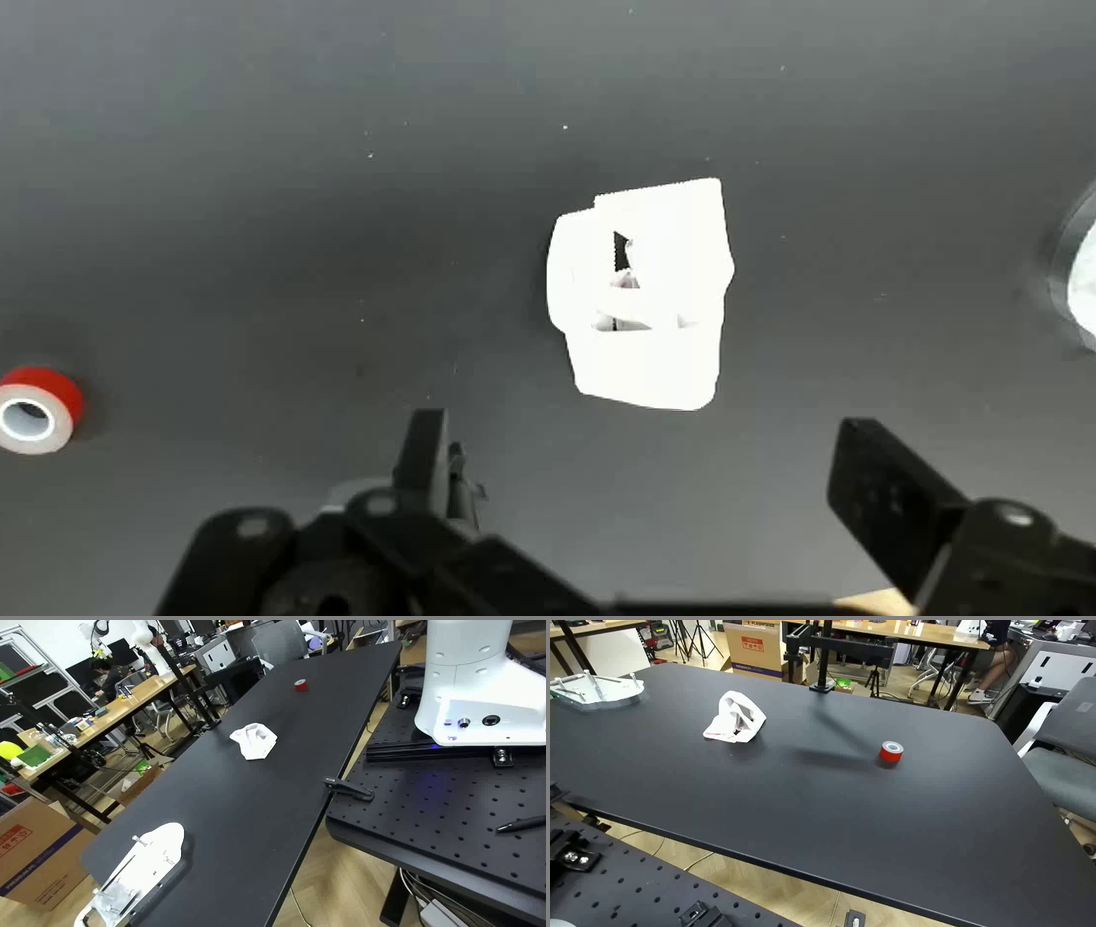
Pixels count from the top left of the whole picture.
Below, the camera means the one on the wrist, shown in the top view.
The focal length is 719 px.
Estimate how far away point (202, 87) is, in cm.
40.4
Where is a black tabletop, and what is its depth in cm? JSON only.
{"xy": [271, 226], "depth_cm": 44.7}
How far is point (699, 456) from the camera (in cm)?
60.3
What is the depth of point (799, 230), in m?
0.519
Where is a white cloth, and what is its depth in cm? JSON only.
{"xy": [681, 358], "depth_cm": 45.8}
